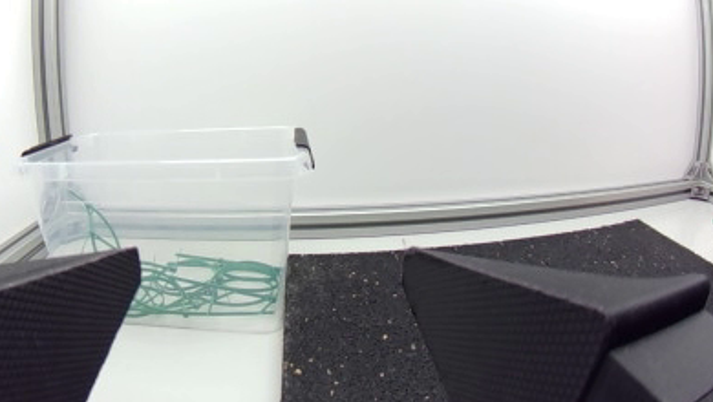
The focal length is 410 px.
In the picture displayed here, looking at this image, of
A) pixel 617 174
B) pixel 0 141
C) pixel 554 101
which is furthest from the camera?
pixel 617 174

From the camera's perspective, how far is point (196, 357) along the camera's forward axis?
333 millimetres

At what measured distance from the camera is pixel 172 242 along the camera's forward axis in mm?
335

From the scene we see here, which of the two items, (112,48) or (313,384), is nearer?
(313,384)

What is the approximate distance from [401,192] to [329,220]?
0.425 ft

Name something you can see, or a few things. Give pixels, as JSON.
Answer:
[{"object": "transparent bin", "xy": [169, 189]}]

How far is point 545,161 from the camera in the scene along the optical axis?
69.5cm

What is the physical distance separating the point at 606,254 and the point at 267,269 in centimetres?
45.8

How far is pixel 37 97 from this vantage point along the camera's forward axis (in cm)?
47.4

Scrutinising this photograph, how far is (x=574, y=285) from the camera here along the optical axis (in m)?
0.062

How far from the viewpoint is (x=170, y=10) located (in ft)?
1.710

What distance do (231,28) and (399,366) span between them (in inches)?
19.57

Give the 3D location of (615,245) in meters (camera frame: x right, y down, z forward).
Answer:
(0.390, 0.078, 0.531)

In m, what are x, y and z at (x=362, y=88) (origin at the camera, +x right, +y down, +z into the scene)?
(0.012, -0.167, 0.605)

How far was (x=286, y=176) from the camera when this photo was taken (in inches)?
12.44

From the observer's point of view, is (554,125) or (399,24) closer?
(399,24)

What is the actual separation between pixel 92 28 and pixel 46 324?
63.9 cm

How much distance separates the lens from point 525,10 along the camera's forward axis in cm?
60.8
